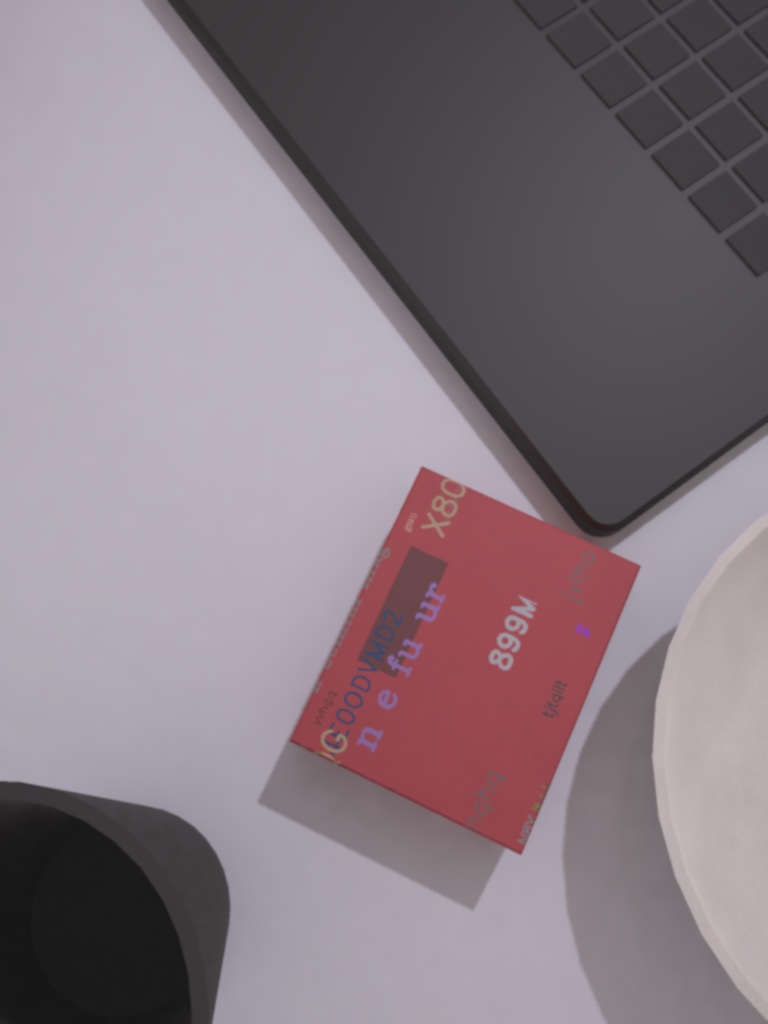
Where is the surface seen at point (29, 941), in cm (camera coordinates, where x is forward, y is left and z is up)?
(25.7, 9.9, -12.0)

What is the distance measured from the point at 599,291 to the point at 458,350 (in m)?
0.05

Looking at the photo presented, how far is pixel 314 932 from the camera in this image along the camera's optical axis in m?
0.26

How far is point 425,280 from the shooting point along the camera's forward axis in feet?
0.97

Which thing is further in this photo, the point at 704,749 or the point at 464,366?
the point at 464,366

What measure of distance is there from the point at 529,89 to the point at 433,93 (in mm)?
33

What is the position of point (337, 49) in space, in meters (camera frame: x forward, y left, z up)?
(0.317, 0.016, 0.158)

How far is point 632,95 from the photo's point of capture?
313mm

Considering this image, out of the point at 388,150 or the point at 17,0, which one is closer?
the point at 388,150

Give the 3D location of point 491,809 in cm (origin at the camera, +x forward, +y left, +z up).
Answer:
(24.6, -2.9, -7.9)

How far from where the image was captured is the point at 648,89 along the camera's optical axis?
31.4 centimetres

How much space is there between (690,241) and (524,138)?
65 millimetres

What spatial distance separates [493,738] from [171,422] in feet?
0.47

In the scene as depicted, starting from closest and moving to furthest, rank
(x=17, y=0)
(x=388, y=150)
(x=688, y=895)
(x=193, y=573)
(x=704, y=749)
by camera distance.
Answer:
1. (x=688, y=895)
2. (x=704, y=749)
3. (x=193, y=573)
4. (x=388, y=150)
5. (x=17, y=0)

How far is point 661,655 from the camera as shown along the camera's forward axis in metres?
0.28

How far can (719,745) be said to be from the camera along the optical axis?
0.27 metres

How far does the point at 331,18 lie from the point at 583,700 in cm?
24.3

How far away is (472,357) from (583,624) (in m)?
0.09

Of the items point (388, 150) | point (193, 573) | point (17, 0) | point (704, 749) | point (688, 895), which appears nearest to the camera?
point (688, 895)

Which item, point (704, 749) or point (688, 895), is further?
point (704, 749)

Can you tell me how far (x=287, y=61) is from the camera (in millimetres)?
315

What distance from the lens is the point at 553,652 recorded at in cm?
25.6

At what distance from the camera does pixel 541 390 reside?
289 mm
